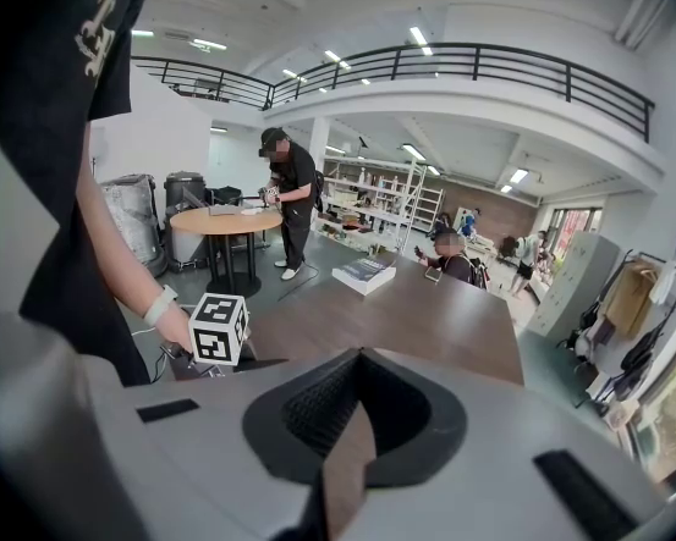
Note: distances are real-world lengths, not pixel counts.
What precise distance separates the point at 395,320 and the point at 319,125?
387.0cm

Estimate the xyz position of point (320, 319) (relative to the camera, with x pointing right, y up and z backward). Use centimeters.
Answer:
(-5.3, -14.9, -55.5)

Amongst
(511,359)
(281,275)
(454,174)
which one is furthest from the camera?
(454,174)

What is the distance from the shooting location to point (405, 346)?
499 millimetres

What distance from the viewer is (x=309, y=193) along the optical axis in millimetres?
1735

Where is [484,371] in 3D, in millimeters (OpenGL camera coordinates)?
(431, -316, -415)

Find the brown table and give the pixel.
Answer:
(443, 321)

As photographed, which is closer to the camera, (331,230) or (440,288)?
(440,288)

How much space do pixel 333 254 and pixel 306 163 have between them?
1709mm

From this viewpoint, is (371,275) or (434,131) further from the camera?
(434,131)

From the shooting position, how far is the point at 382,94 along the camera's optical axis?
2068 millimetres

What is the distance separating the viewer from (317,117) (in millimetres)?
2984

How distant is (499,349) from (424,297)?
0.366 m

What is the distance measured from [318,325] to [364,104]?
337.1 cm

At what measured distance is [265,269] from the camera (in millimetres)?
2318

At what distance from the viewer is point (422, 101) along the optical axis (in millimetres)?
1769

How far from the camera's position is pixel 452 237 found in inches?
53.97

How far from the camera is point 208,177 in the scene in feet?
16.005
